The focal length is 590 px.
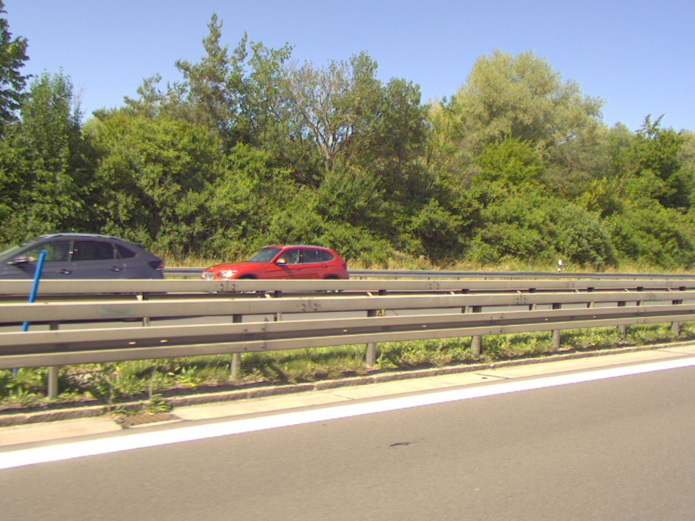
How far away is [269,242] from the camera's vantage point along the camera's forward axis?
27.6 metres

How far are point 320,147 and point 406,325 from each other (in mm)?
26534

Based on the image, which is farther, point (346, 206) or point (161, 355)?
point (346, 206)

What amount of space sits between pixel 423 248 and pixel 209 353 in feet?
97.3

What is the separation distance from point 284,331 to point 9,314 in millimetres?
2892

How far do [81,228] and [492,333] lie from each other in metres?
18.5

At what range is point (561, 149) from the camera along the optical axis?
51094 millimetres

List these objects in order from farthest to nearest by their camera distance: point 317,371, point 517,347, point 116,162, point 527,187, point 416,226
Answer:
point 527,187 > point 416,226 > point 116,162 > point 517,347 > point 317,371

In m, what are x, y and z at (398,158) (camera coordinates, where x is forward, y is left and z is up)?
(37.28, -3.07, 6.08)

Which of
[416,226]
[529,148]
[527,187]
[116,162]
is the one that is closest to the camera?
[116,162]

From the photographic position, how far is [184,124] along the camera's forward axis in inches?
1139

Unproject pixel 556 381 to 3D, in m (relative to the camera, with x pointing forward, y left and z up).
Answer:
(7.52, -2.48, -1.41)

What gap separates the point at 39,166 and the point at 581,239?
35.8 metres

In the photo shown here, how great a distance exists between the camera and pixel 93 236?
22.6 metres

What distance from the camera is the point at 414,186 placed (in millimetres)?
36813

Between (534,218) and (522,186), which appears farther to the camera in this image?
(522,186)

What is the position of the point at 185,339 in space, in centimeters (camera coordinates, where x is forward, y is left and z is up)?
(582, 165, -77)

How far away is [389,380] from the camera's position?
7280 millimetres

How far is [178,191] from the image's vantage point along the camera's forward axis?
2585 cm

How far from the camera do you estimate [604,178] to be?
5122 centimetres

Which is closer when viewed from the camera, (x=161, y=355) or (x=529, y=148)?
(x=161, y=355)

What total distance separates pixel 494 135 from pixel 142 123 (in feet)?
109

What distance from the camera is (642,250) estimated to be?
50974 millimetres
